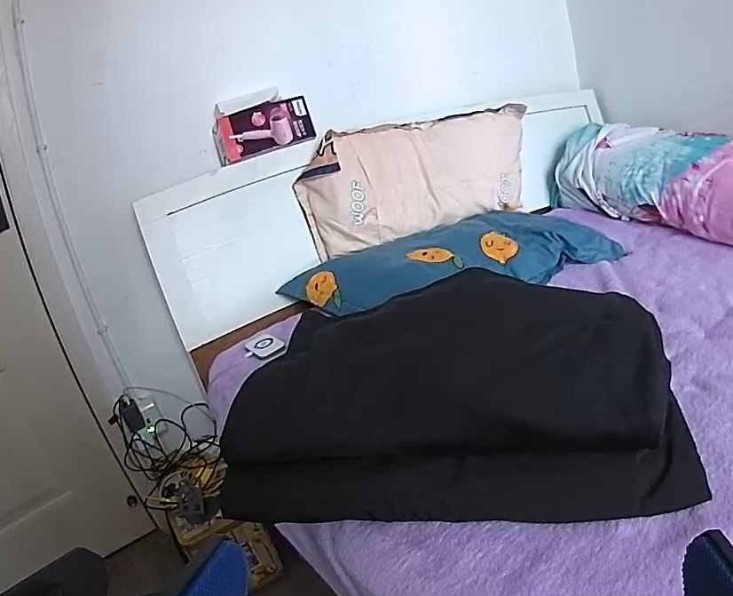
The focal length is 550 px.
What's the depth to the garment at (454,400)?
0.573 m
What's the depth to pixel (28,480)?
1.173 m
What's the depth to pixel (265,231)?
1.246 m
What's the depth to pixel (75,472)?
1.223 m
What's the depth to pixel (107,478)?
1.257 m
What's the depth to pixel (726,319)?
0.816 m
